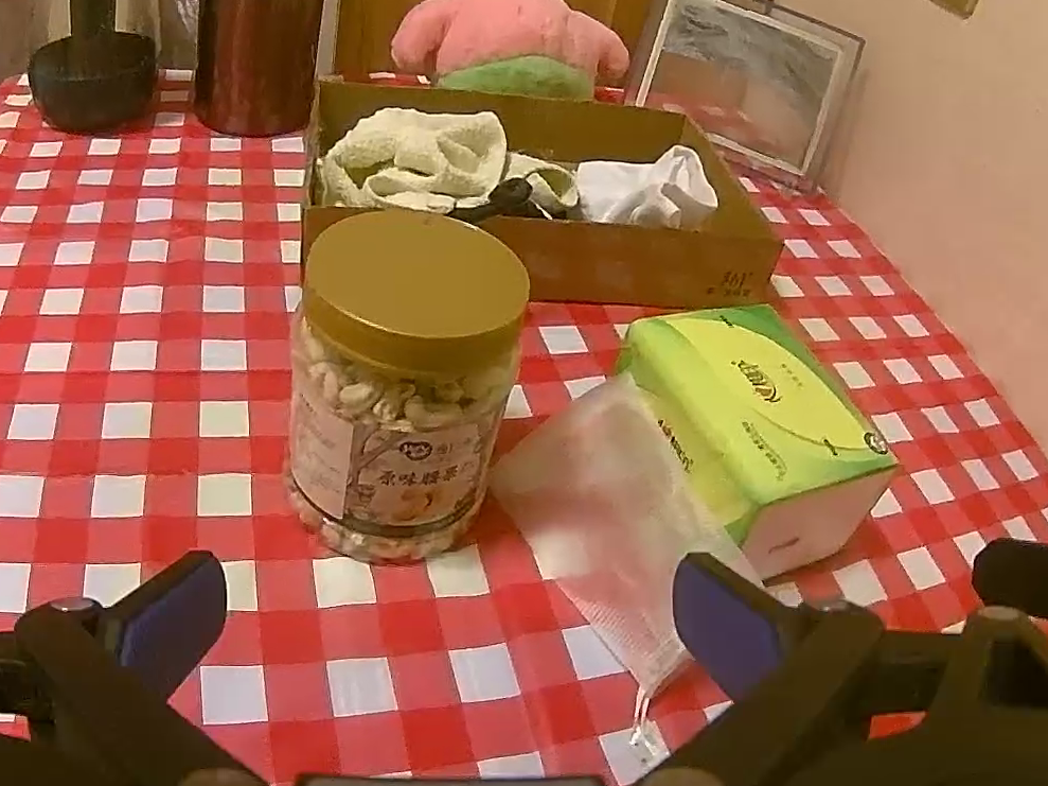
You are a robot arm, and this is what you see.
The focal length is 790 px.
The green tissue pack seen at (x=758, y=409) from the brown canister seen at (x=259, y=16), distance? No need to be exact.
51 centimetres.
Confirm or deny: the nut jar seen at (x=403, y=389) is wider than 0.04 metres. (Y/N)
Y.
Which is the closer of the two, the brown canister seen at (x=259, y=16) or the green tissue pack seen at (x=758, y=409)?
The green tissue pack.
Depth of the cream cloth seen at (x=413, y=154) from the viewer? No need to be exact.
51 centimetres.
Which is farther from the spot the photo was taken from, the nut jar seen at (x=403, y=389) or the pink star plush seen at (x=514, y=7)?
The pink star plush.
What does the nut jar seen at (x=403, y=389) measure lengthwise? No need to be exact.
16 centimetres.
